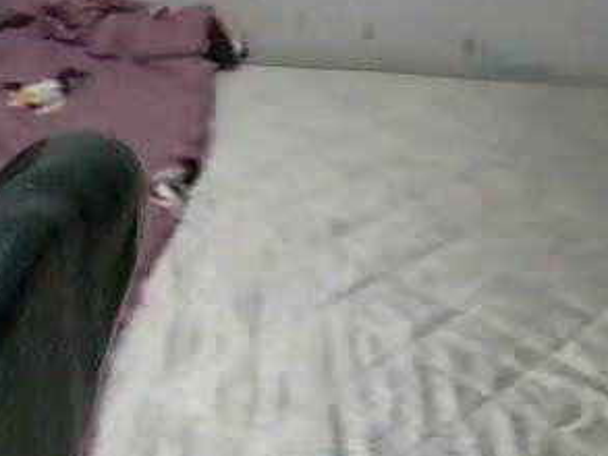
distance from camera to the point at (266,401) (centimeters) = 72.8
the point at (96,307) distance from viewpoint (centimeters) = 9.1
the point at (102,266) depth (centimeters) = 9.1
